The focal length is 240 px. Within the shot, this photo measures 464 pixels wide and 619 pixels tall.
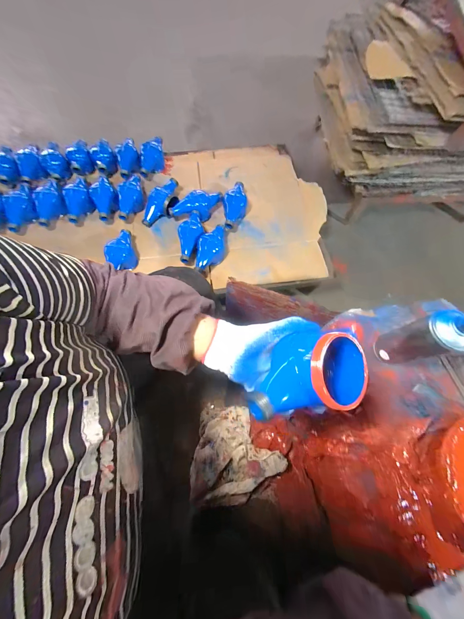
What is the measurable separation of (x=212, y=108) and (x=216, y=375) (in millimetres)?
1665

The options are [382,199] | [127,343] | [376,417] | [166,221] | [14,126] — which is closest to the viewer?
[127,343]

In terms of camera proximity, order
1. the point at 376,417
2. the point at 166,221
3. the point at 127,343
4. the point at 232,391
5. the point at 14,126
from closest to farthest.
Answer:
the point at 127,343
the point at 376,417
the point at 232,391
the point at 166,221
the point at 14,126

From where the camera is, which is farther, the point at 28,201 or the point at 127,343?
the point at 28,201

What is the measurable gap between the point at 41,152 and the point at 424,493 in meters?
1.36

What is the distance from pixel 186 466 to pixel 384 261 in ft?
3.81

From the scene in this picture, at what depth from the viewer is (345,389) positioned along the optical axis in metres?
0.26

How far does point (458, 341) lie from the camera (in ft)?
1.12

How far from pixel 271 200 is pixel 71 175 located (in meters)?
0.76

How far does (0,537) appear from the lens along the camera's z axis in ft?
0.48

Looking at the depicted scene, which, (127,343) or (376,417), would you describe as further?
(376,417)

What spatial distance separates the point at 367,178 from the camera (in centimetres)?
83.4

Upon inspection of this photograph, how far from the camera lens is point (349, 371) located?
10.48 inches

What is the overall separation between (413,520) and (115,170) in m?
1.23

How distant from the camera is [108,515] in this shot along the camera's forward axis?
20.9cm

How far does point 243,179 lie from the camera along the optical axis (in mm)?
913

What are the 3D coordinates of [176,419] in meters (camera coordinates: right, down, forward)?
(-0.172, 0.340, 0.730)

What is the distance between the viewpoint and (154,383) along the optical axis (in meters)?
0.77

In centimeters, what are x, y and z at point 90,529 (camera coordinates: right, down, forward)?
(-11.7, 18.1, 19.4)

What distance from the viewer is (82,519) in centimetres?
19.3

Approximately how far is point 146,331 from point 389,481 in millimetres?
431

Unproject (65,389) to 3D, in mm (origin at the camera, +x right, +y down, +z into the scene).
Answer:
(-146, 71, 207)

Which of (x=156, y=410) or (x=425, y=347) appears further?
(x=156, y=410)
